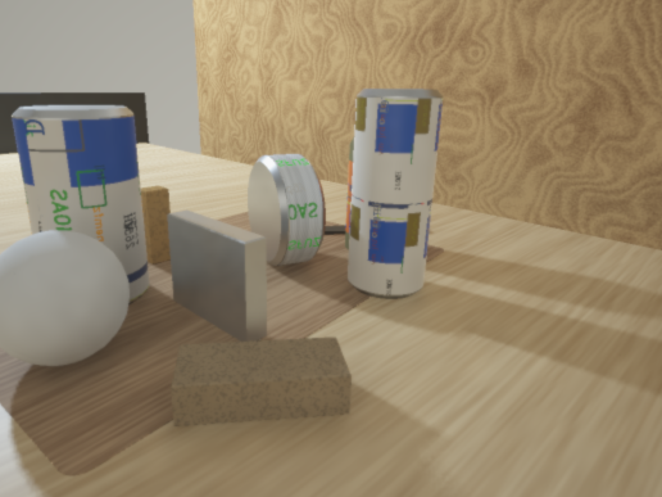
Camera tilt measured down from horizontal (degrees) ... 19
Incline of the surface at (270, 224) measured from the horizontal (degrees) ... 90
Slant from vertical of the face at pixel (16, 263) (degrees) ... 52
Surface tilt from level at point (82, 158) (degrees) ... 90
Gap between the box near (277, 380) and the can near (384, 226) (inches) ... 3.5
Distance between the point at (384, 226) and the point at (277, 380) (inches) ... 5.4
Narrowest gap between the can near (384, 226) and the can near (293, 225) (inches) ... 0.8
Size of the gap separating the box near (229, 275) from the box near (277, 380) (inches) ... 1.1
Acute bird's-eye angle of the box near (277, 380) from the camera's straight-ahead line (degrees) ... 78
